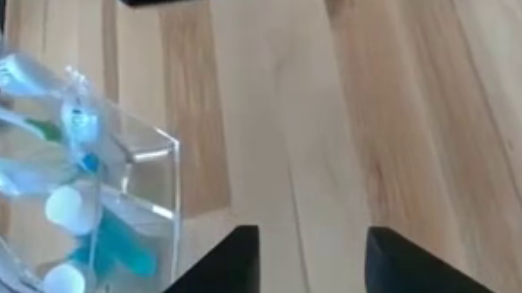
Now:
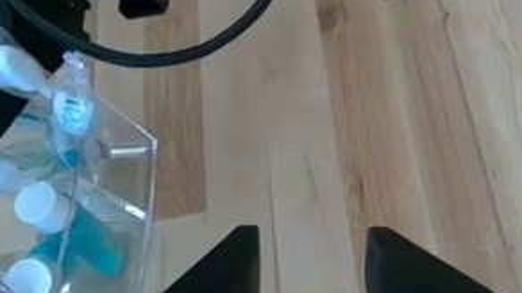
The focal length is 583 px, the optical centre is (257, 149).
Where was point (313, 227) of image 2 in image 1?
[334, 213]
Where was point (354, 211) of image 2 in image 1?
[374, 194]
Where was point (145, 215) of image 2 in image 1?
[173, 215]
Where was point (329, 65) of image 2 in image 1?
[339, 51]
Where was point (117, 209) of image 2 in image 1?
[144, 212]
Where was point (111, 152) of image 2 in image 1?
[135, 157]
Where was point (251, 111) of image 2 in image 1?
[267, 104]
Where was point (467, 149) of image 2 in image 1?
[481, 121]
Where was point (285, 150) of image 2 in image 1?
[302, 140]
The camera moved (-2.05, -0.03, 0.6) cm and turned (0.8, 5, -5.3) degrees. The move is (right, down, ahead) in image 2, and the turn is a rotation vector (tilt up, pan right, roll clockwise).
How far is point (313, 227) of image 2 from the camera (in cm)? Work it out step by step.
Match in image 1: (334, 213)
Lens distortion: small
Corrected for the turn = (334, 213) rotated by (-0.8, -5, 5.3) degrees = (276, 225)
Disparity in x = 276 - 313 = -37 px
Pixels from centre = 276 - 257 = 19 px
Depth = (focal length * move right - pixels from centre * move ahead) / disparity = (583 * (-2.05) - 19 * 0.6) / (-37) = (-1195.15 - 11.4) / (-37) = -1206.55 / (-37) = 32.6 cm
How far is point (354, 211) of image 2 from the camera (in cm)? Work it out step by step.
Match in image 1: (374, 194)
Lens distortion: small
Corrected for the turn = (374, 194) rotated by (-0.8, -5, 5.3) degrees = (317, 210)
Disparity in x = 317 - 354 = -37 px
Pixels from centre = 317 - 257 = 60 px
Depth = (focal length * move right - pixels from centre * move ahead) / disparity = (583 * (-2.05) - 60 * 0.6) / (-37) = (-1195.15 - 36) / (-37) = -1231.15 / (-37) = 33.3 cm
